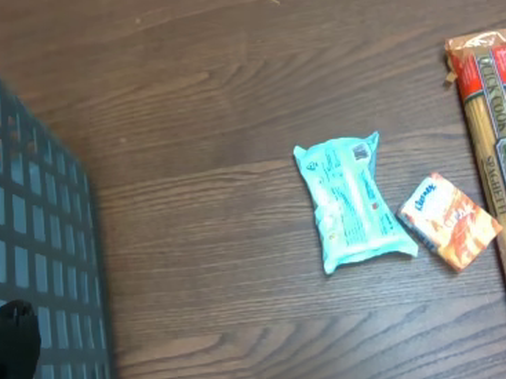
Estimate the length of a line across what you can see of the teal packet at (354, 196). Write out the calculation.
Actual size: about 11.7 cm
Edge pixels: (339, 139), (370, 256)
Apparent size = sqrt((370 - 339)^2 + (256 - 139)^2) = 121 px
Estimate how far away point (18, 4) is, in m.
0.607
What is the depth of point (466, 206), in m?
0.386
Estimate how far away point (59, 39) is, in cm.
57.1
